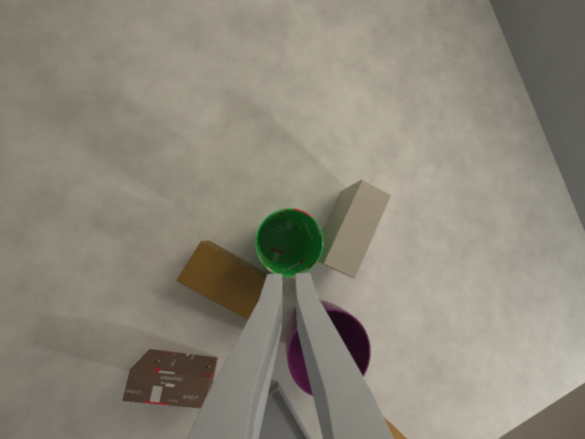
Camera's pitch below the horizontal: 81 deg
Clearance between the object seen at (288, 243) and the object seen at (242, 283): 1.5 cm
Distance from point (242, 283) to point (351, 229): 14.6 cm
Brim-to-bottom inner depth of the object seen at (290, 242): 9.6 cm
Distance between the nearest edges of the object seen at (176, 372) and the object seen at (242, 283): 7.6 cm
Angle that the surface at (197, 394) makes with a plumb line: 90 deg
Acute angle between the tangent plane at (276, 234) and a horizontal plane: 0 deg
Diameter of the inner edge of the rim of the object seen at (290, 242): 6.8 cm
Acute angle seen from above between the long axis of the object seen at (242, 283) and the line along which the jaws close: 31 deg
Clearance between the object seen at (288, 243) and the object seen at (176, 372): 14.4 cm
